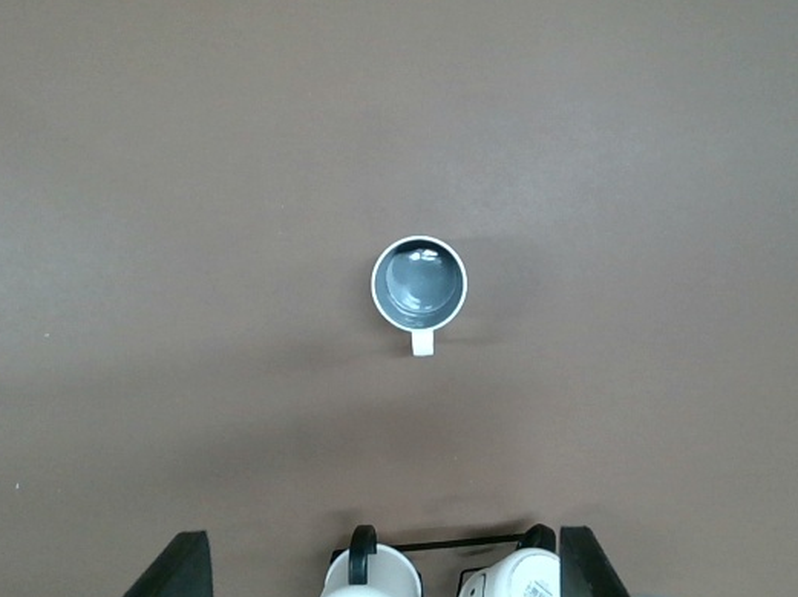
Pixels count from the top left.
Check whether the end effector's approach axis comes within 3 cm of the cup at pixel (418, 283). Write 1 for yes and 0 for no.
0

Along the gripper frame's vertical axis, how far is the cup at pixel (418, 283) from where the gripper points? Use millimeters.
49 up

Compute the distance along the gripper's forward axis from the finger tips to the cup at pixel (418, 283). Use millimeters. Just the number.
438

